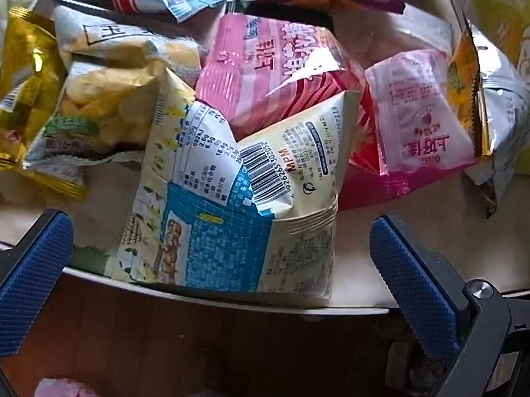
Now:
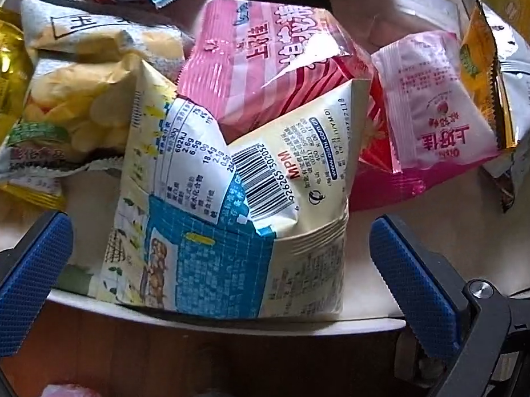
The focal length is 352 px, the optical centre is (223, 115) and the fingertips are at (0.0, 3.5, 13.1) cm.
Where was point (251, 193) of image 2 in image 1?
[255, 181]
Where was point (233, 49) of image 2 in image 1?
[243, 61]
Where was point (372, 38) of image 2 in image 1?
[369, 53]
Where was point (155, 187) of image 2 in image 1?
[173, 176]
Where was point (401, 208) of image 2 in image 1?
[388, 208]
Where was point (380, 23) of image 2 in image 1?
[377, 40]
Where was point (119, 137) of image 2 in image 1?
[141, 133]
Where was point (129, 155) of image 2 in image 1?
[150, 149]
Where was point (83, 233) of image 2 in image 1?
[101, 220]
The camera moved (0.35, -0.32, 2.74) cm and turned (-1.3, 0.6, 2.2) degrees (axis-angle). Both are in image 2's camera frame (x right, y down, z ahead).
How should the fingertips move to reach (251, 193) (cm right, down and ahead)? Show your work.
Match in image 1: (255, 181)
Lens distortion: small
Without the rotation = (255, 181) rotated by (1.3, -0.6, -2.2) degrees = (254, 172)
Parallax in y = 172 − 193 = -21 px
Pixels from centre = 172 − 115 = 57 px
Depth = (focal length × move down − pixels from centre × move ahead) ÷ parallax = (352 × (-0.32) − 57 × 2.74) ÷ (-21) = (-112.64 − 156.18) ÷ (-21) = -268.82 ÷ (-21) = 12.8 cm
Right of the camera = (x − centre x) × depth ÷ focal length = (251 − 223) × 12.8 ÷ 352 = 1.0 cm
Down from the camera = (y − centre y) × depth ÷ focal length = (193 − 115) × 12.8 ÷ 352 = 2.8 cm
From the fingertips = (right, down, depth) − fingertips = (1.0, 2.8, 12.8) − (0.0, 3.5, 13.1) = (1.0, -0.7, -0.3) cm
Between the fingers? yes
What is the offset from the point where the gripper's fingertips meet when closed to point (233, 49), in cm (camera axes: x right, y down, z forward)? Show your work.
Match in image 1: (243, 61)
Lens distortion: small
Without the rotation = (243, 61) rotated by (1.3, -0.6, -2.2) degrees = (237, 52)
Parallax in x = 237 − 233 = 4 px, too small to triangulate
Depth ≈ 17.7 cm
Right of the camera = (x − centre x) × depth ÷ focal length = (233 − 223) × 17.7 ÷ 352 = 0.5 cm
Down from the camera = (y − centre y) × depth ÷ focal length = (49 − 115) × 17.7 ÷ 352 = -3.3 cm
From the fingertips = (right, down, depth) − fingertips = (0.5, -3.3, 17.7) − (0.0, 3.5, 13.1) = (0.5, -6.8, 4.6) cm
Between the fingers? no
